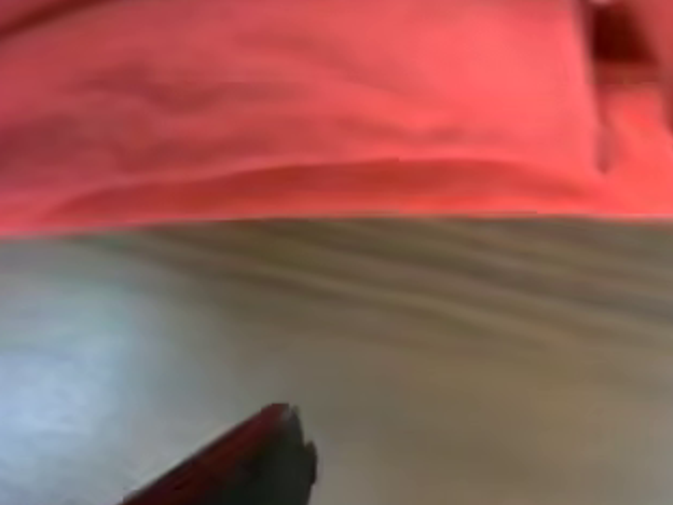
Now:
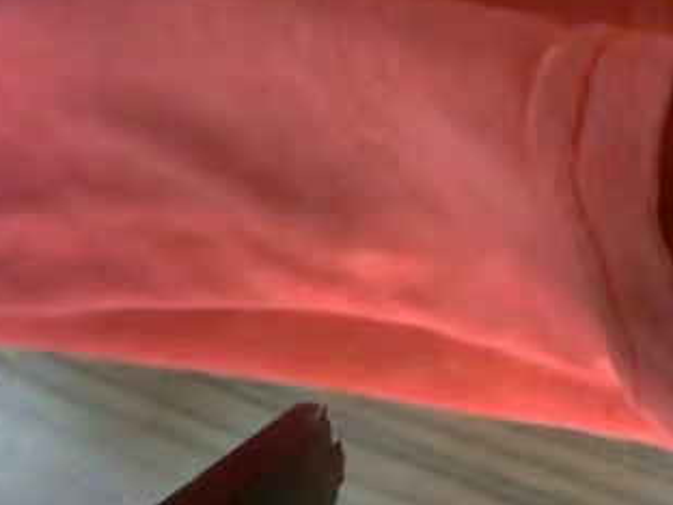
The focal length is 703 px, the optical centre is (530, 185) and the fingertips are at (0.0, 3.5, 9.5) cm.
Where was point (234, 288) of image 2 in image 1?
[327, 149]
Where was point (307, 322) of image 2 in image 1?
[369, 170]
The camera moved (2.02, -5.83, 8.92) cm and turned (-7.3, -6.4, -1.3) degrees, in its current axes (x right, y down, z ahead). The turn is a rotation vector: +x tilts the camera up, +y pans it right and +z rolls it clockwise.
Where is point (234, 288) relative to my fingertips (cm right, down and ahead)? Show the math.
In image 1: (327, 149)
Lens distortion: small
Corrected for the turn = (327, 149) rotated by (7.3, 6.4, 1.3) degrees = (409, 56)
Shift in y = 56 − 288 = -232 px
Pixels from centre = 56 − 185 = -129 px
Depth = (focal length × move down − pixels from centre × move ahead) ÷ shift = (703 × (-5.83) − (-129) × 8.92) ÷ (-232) = (-4098.49 − (-1150.68)) ÷ (-232) = -2947.81 ÷ (-232) = 12.7 cm
Right of the camera = (x − centre x) × depth ÷ focal length = (234 − 530) × 12.7 ÷ 703 = -5.3 cm
Down from the camera = (y − centre y) × depth ÷ focal length = (288 − 185) × 12.7 ÷ 703 = 1.9 cm
From the fingertips = (right, down, depth) − fingertips = (-5.3, 1.9, 12.7) − (0.0, 3.5, 9.5) = (-5.3, -1.6, 3.2) cm
Is that point where the fingertips would close? no
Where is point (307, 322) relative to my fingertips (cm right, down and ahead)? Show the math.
In image 1: (369, 170)
Lens distortion: small
Corrected for the turn = (369, 170) rotated by (7.3, 6.4, 1.3) degrees = (450, 78)
Shift in y = 78 − 322 = -244 px
Pixels from centre = 78 − 185 = -107 px
Depth = (focal length × move down − pixels from centre × move ahead) ÷ shift = (703 × (-5.83) − (-107) × 8.92) ÷ (-244) = (-4098.49 − (-954.44)) ÷ (-244) = -3144.05 ÷ (-244) = 12.9 cm
Right of the camera = (x − centre x) × depth ÷ focal length = (307 − 530) × 12.9 ÷ 703 = -4.1 cm
Down from the camera = (y − centre y) × depth ÷ focal length = (322 − 185) × 12.9 ÷ 703 = 2.5 cm
From the fingertips = (right, down, depth) − fingertips = (-4.1, 2.5, 12.9) − (0.0, 3.5, 9.5) = (-4.1, -1.0, 3.4) cm
Is that point where the fingertips would close? no
